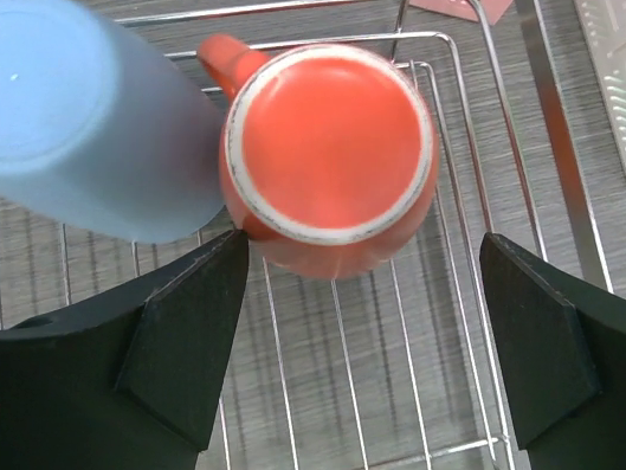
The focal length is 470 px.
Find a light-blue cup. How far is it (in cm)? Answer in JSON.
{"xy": [105, 136], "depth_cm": 12.3}
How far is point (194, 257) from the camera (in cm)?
11.5
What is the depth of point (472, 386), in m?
0.249
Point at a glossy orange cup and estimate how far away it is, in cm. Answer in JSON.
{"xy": [329, 146], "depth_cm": 12.7}
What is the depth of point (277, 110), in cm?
12.7
